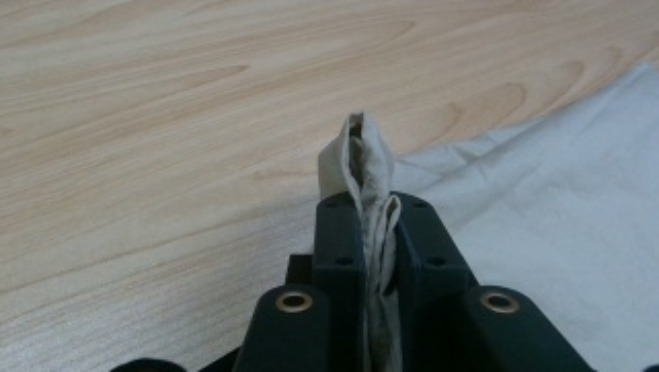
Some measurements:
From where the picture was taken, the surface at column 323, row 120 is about 7.1 inches away.
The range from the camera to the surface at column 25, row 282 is 4.8 inches.
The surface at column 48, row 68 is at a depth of 6.9 inches.
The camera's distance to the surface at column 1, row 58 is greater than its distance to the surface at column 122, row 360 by 2.5 inches.
